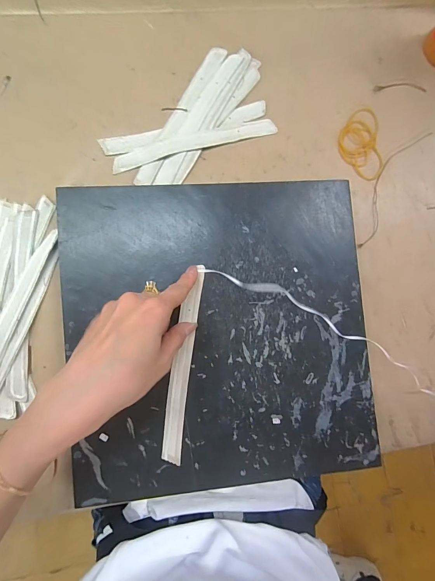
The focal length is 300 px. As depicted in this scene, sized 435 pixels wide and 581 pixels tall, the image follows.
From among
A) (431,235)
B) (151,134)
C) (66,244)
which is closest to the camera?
(66,244)

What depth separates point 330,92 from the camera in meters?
0.36

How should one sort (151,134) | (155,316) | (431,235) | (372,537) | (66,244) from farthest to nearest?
(372,537) > (431,235) > (151,134) > (66,244) > (155,316)

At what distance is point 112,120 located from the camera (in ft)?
1.08

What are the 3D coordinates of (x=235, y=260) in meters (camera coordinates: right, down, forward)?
(0.019, -0.031, 0.314)

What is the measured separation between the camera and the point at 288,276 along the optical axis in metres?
0.32

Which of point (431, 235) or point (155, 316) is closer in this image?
point (155, 316)

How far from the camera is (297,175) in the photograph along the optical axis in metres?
0.35

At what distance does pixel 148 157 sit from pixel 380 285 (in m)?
0.30

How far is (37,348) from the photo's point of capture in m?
0.31

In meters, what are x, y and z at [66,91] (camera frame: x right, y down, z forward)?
(-0.163, -0.215, 0.327)

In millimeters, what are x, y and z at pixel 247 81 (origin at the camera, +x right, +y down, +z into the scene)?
(34, -239, 346)

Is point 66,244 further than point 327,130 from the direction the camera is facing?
No

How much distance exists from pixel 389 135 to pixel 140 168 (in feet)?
0.97

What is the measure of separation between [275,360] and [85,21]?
0.42 m

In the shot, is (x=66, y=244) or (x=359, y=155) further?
(x=359, y=155)

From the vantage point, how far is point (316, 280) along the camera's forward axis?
1.051 ft

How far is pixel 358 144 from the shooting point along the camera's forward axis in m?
0.36

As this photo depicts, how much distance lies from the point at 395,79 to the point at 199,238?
31.7 centimetres

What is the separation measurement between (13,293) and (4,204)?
9.3 cm

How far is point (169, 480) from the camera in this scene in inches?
11.49

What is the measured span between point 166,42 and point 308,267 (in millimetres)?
298

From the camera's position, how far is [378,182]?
35.9 cm
